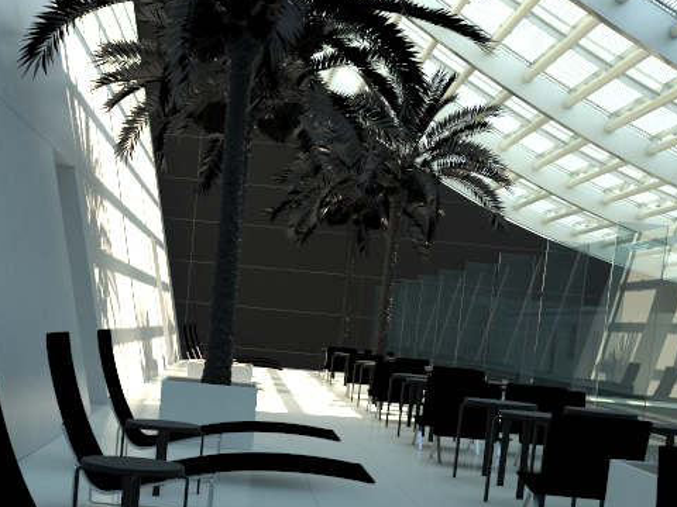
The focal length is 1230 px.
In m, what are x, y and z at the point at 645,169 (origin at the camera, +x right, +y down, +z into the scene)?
(6.06, -1.57, 25.88)

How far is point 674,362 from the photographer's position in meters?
12.2

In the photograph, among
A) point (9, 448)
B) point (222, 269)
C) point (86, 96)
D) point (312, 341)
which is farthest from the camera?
point (312, 341)

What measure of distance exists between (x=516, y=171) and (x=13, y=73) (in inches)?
808

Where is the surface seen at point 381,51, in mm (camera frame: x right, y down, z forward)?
(414, -2023, 13231)

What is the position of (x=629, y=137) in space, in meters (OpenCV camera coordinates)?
(5.73, -2.21, 25.88)

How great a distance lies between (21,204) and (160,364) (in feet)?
52.7

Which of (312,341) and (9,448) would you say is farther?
(312,341)

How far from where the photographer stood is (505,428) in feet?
38.0

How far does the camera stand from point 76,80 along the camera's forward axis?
1888 cm

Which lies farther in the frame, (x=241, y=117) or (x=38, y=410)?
(x=241, y=117)

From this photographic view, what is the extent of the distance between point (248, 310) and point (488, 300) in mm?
17206

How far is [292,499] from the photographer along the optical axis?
9284mm

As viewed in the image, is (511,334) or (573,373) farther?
(511,334)

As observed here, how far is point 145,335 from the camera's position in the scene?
984 inches

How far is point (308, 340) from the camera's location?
37.8 m

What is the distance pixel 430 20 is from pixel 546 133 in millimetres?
15956

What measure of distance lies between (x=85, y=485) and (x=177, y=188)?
2925 centimetres

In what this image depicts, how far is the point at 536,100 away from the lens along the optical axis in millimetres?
25780

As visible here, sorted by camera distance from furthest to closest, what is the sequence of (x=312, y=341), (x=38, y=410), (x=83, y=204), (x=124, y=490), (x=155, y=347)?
(x=312, y=341), (x=155, y=347), (x=83, y=204), (x=38, y=410), (x=124, y=490)

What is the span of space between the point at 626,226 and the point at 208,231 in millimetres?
25776

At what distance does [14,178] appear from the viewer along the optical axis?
470 inches

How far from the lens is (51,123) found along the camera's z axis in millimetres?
15249
